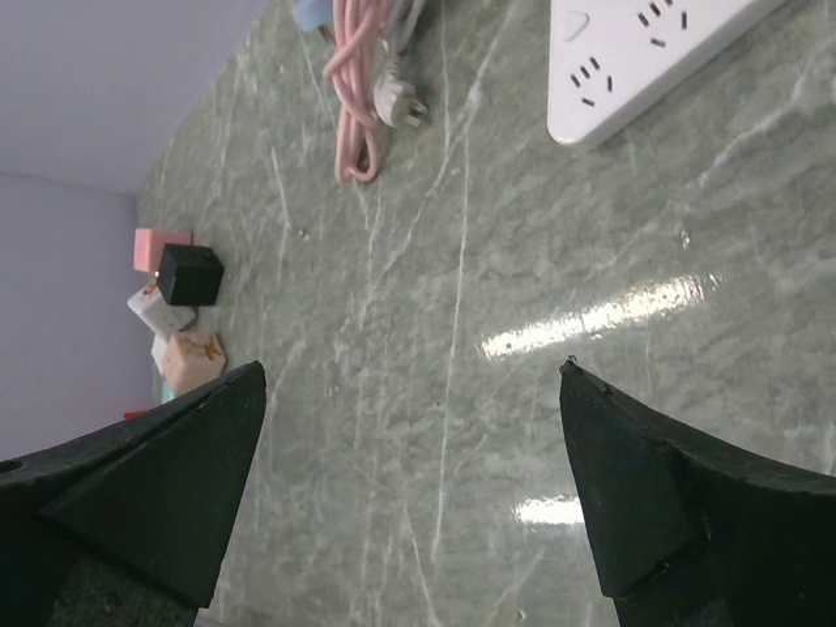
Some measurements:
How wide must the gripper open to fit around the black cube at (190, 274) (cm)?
8 cm

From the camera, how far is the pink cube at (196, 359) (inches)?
25 in

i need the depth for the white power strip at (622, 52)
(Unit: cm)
26 cm

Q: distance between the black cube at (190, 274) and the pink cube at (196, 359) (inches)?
4 in

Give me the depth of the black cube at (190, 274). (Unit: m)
0.64 m

